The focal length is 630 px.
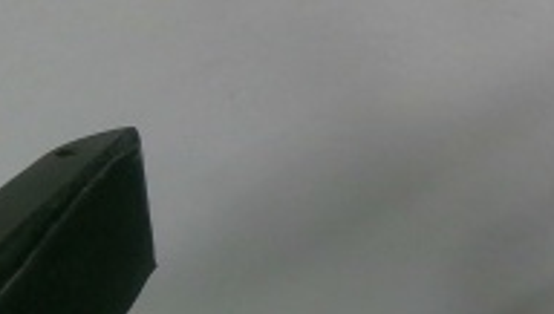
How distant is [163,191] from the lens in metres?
0.17

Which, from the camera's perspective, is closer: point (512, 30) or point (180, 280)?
point (512, 30)

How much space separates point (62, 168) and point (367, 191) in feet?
0.32

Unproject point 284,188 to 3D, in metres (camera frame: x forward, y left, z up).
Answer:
(0.166, -0.002, -0.008)

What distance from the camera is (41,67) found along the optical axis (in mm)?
165

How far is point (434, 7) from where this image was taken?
0.502 ft

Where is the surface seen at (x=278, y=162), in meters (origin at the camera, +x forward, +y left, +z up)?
(0.165, -0.001, -0.001)

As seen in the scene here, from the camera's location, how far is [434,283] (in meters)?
0.17

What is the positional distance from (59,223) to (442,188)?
112 millimetres

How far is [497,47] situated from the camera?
15.4 cm

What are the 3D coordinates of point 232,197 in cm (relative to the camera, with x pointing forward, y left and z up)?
(16.8, 1.1, -1.0)

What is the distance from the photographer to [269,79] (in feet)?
0.53

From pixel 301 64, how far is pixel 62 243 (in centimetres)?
9.6

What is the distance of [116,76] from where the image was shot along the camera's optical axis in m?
0.16

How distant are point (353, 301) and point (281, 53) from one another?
0.228 ft

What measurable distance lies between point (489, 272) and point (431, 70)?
0.190 feet

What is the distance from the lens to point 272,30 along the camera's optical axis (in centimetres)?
15.8

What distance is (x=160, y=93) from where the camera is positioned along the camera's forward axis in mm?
164

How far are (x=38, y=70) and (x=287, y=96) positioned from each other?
0.06 metres
